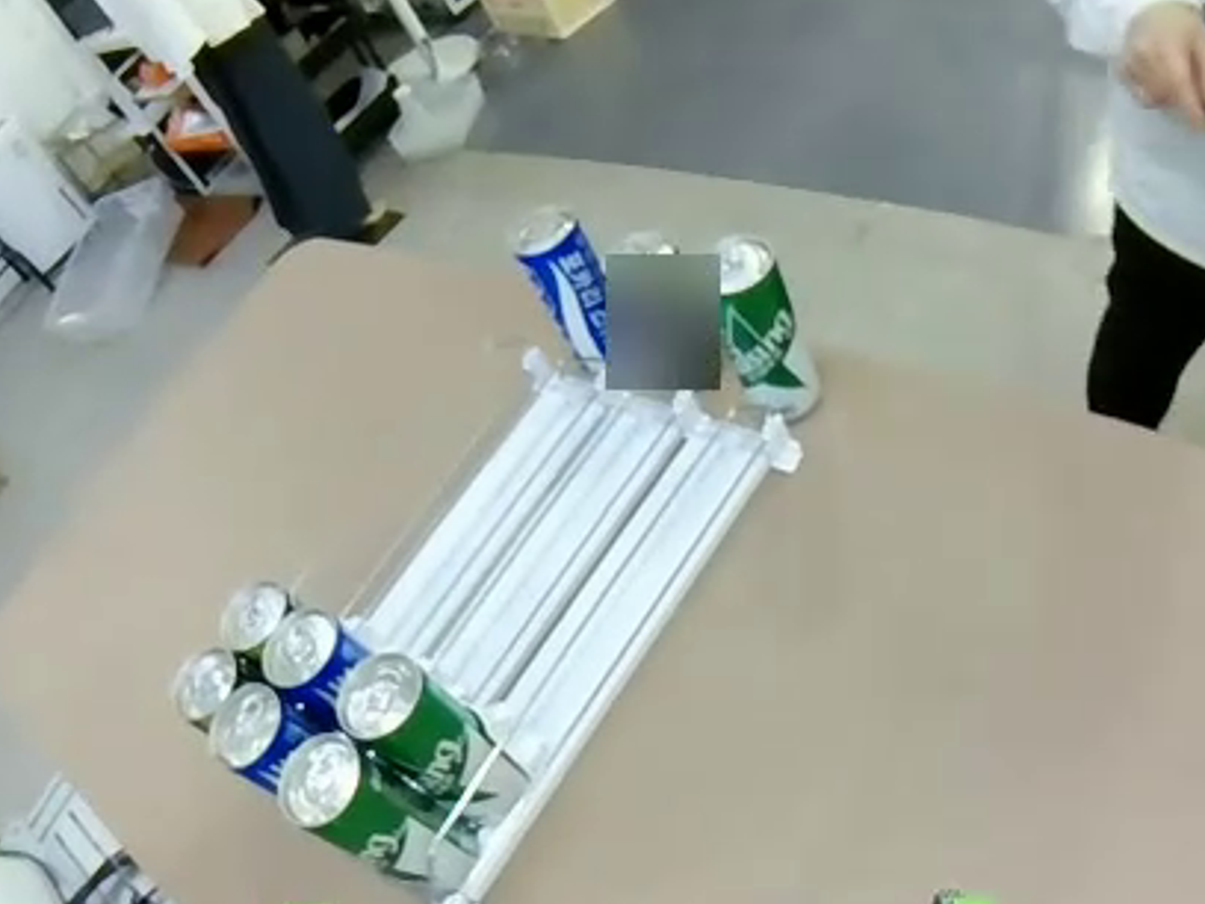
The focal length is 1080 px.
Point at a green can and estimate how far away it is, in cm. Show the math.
Pixel: (766, 344)
Opposite edges: (724, 342), (793, 316)
Size in the image = √((793 − 724)² + (342 − 316)²) = 74 px
Physical size ≈ 4.7 cm
Distance from the camera = focal length × physical size / size in the image = 1080 × 4.7 / 74 = 68.6 cm
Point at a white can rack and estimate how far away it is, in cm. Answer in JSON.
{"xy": [536, 586], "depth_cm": 72.9}
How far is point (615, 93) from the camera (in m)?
2.746
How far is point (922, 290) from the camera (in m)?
1.960
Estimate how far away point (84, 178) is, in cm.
346.3
